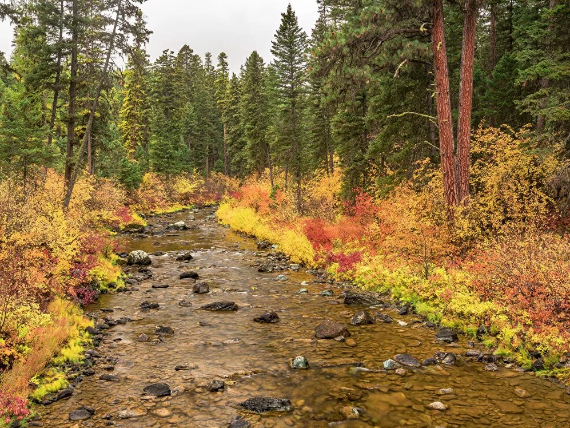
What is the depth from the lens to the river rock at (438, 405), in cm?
637.1
